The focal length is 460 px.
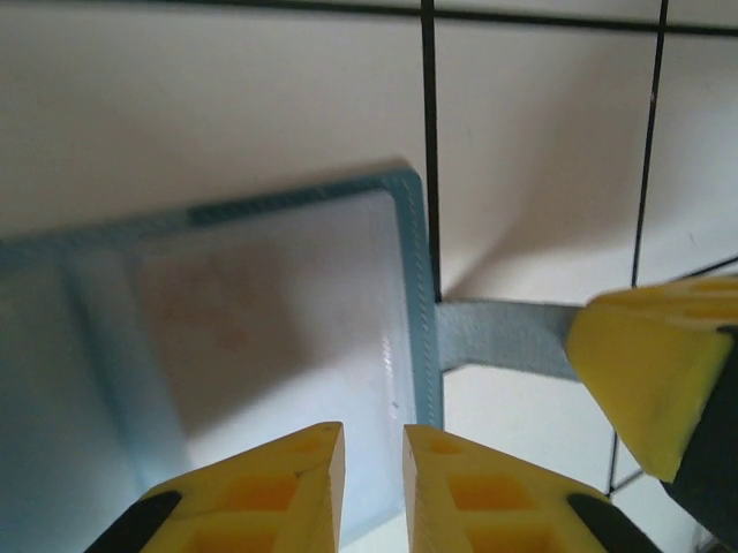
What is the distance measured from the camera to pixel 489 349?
0.138 metres

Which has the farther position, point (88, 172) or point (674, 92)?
point (674, 92)

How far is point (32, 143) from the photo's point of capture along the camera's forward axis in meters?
0.081

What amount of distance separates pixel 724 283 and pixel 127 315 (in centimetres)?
13.9

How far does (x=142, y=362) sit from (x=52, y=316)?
0.019m

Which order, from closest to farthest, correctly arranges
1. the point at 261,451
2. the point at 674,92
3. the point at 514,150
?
the point at 261,451, the point at 514,150, the point at 674,92

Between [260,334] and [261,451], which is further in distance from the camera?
[260,334]

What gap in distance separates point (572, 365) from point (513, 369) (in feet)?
0.066

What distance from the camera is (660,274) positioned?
0.636ft

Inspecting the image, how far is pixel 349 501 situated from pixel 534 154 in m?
0.120

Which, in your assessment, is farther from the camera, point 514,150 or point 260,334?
point 514,150

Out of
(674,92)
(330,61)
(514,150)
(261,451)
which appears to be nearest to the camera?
(261,451)

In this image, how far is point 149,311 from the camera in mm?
97

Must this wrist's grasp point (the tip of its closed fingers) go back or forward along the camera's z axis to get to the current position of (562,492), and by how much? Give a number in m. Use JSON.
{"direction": "back", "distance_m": 0.030}

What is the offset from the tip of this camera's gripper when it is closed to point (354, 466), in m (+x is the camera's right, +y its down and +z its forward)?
(-0.005, 0.021, 0.040)

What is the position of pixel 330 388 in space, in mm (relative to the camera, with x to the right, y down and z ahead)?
(-10, 30, 124)

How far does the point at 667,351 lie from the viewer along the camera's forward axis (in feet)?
0.288

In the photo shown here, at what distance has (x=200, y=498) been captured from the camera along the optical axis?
6.3 cm

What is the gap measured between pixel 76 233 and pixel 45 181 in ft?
0.035

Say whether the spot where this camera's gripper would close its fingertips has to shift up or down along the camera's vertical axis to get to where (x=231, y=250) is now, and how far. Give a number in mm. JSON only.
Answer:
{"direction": "up", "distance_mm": 41}

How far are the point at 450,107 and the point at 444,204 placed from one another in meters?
0.026

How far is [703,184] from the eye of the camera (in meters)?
0.194

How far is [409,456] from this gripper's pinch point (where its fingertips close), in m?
0.016

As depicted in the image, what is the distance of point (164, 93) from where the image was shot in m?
0.089

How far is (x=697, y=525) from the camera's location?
0.284 m

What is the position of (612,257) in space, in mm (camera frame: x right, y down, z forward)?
(95, -8, 174)

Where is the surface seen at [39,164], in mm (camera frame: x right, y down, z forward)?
(-60, -21, 82)
